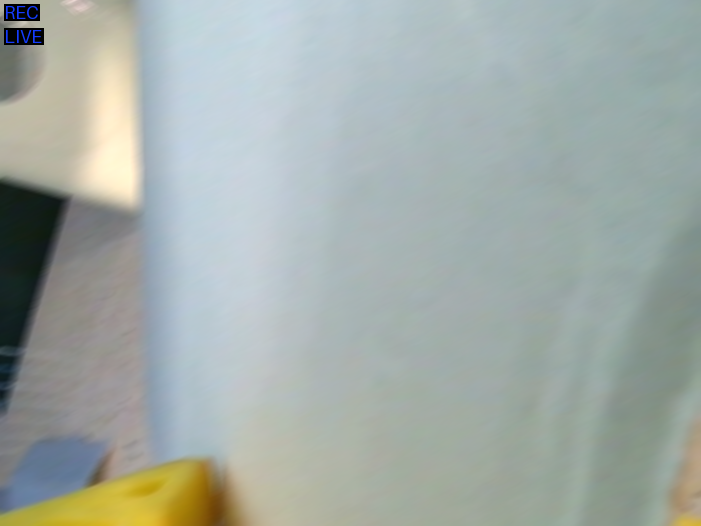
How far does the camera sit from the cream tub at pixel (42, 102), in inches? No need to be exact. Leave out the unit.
11
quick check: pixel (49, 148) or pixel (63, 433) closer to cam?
pixel (49, 148)
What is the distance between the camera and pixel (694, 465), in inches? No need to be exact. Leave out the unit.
5
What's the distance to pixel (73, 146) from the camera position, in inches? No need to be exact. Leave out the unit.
12
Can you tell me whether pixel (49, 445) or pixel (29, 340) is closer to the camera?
pixel (49, 445)
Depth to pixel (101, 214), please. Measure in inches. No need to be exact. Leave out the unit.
18
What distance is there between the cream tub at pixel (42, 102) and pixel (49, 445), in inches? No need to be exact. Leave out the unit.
10
